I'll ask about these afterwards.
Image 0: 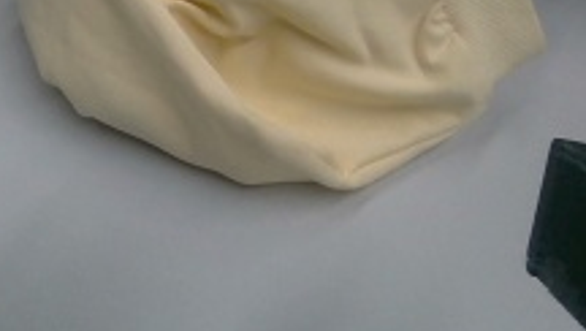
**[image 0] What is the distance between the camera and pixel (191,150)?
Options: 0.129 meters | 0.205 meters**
0.205 meters

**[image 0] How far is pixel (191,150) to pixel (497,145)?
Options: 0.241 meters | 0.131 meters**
0.131 meters

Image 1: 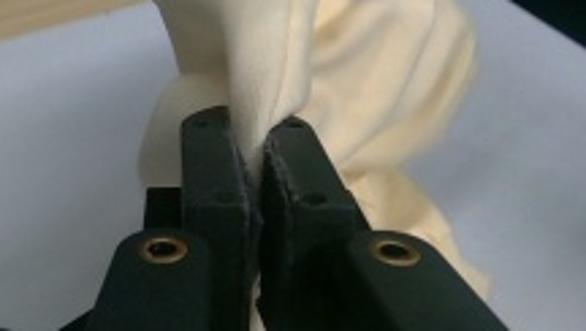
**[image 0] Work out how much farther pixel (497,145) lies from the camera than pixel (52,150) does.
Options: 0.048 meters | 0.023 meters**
0.048 meters

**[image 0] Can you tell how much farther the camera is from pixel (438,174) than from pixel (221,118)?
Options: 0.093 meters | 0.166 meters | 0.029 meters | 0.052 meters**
0.052 meters

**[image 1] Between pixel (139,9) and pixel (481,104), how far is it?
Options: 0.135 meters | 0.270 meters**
0.270 meters

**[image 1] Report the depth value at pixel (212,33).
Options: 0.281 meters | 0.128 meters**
0.128 meters

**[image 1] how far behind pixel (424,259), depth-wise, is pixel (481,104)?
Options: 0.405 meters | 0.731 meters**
0.405 meters

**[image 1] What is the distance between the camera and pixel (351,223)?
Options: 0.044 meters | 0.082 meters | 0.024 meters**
0.082 meters

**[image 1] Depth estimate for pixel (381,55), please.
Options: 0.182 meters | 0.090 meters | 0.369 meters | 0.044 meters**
0.182 meters

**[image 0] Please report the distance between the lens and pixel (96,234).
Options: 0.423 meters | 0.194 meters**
0.194 meters

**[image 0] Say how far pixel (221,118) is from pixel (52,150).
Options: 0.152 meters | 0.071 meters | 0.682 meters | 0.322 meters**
0.071 meters

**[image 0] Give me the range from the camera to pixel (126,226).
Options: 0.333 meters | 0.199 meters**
0.199 meters

